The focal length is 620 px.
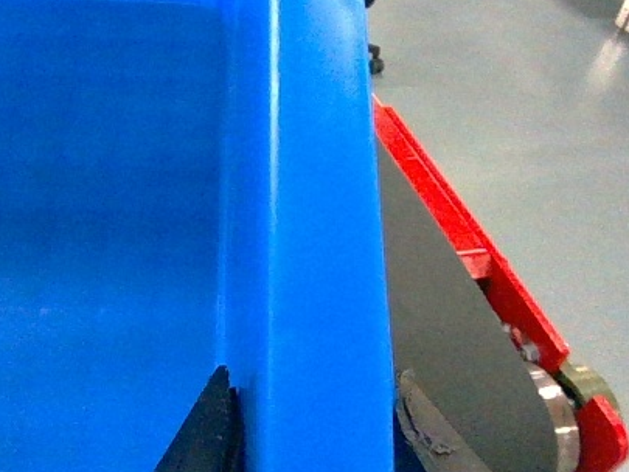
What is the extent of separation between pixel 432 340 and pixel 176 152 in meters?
0.266

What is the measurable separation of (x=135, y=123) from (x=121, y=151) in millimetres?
13

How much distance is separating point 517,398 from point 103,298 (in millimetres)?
315

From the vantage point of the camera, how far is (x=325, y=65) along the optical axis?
0.294 feet

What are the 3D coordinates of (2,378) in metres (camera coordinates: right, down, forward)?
(-0.109, 0.050, 0.207)

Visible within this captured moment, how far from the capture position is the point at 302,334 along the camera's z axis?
0.074 metres

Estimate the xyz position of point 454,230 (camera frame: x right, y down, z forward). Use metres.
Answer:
(0.135, -0.005, 0.619)

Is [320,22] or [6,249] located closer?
[320,22]

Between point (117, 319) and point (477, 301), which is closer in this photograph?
point (117, 319)

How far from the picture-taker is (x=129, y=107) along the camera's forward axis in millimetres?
251

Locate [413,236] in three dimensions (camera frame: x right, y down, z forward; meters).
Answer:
(0.081, 0.001, 0.526)

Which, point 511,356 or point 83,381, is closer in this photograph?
point 83,381

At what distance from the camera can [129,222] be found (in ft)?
0.779

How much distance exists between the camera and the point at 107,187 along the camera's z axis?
24.1 centimetres

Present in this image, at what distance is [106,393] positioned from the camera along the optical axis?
8.24 inches

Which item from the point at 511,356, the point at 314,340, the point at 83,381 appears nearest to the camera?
the point at 314,340

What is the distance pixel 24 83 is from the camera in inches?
9.81

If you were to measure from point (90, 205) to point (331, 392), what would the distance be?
190mm

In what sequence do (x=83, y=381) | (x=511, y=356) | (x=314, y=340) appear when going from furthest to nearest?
1. (x=511, y=356)
2. (x=83, y=381)
3. (x=314, y=340)

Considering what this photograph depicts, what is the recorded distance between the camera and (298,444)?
0.070 meters

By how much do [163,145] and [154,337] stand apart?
0.080 metres

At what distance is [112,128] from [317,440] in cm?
20.8

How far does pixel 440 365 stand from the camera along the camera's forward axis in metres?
0.433
